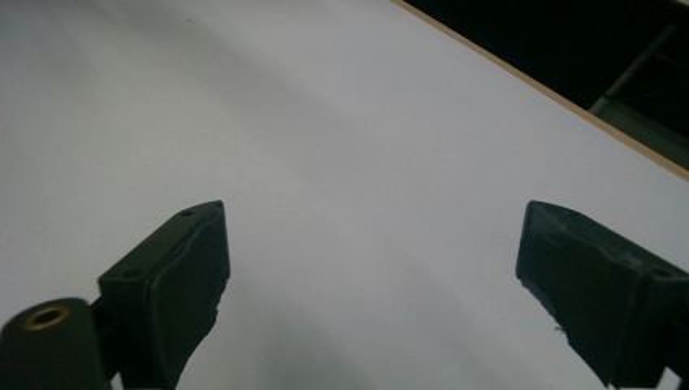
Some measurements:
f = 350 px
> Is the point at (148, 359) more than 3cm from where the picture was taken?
yes
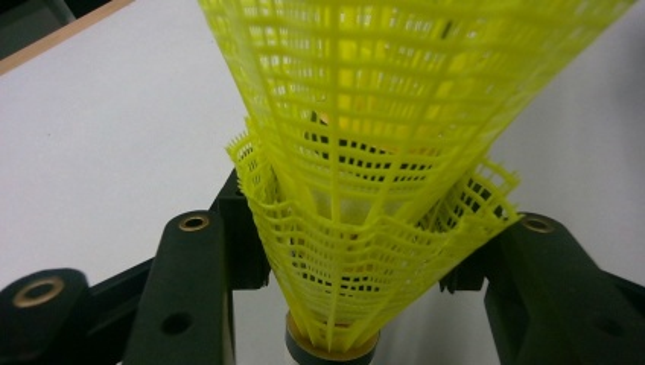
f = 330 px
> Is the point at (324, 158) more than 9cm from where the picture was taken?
no
